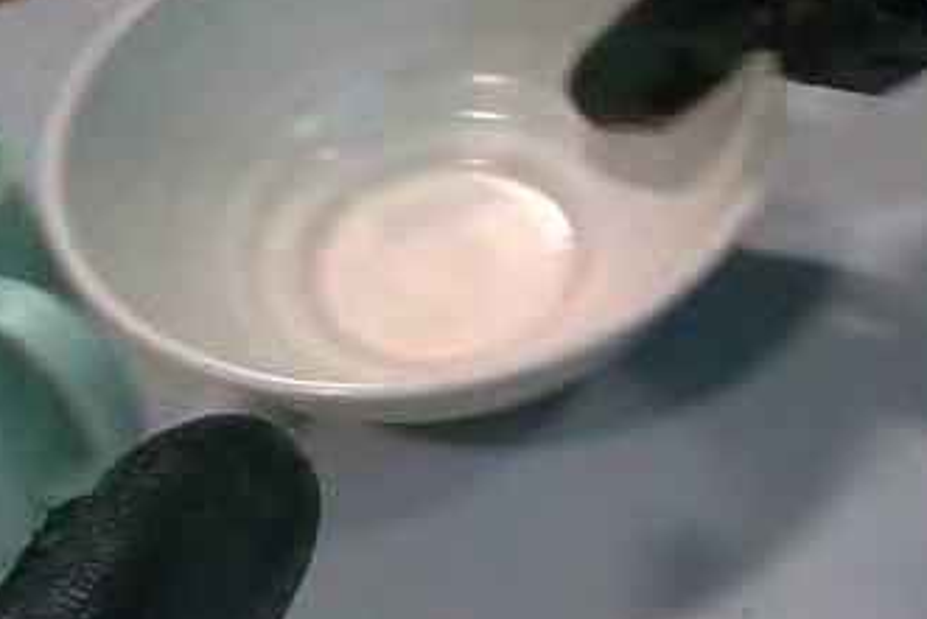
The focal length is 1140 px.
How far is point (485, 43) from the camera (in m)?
0.329
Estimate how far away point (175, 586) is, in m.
0.073
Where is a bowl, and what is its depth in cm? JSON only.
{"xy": [329, 186], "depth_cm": 32.4}
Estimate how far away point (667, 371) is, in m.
0.291
